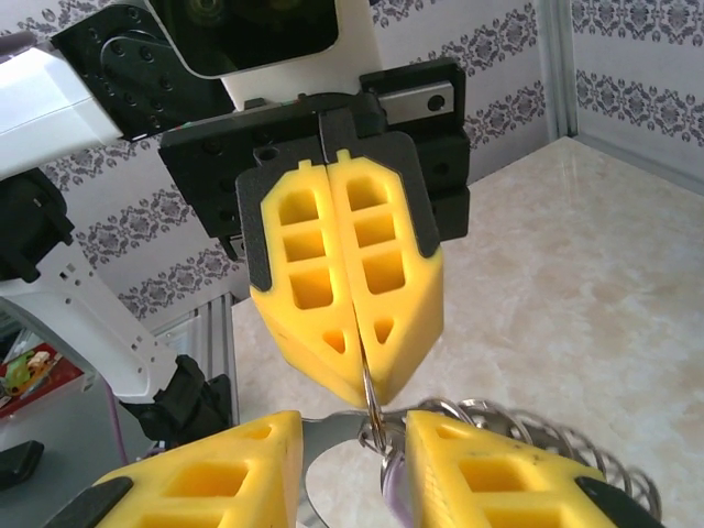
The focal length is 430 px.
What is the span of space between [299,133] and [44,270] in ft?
1.11

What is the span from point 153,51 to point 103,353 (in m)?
0.34

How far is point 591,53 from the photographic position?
70.5 centimetres

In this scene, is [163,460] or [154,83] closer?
[163,460]

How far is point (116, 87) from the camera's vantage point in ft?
0.67

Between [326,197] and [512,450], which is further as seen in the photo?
[326,197]

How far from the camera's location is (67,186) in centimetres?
67.0

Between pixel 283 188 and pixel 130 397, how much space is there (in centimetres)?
44.5

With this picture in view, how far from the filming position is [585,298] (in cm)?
53.3

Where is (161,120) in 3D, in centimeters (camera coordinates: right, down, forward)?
(-9.4, -7.3, 21.2)

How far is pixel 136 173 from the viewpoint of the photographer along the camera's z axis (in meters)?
0.69

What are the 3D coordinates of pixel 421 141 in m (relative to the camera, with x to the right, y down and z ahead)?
(0.025, -0.046, 0.156)

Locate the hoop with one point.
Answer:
[330,438]

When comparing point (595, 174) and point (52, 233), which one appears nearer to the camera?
point (52, 233)

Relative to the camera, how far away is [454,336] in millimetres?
567

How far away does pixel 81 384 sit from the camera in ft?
2.64

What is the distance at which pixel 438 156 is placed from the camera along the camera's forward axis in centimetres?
15.5
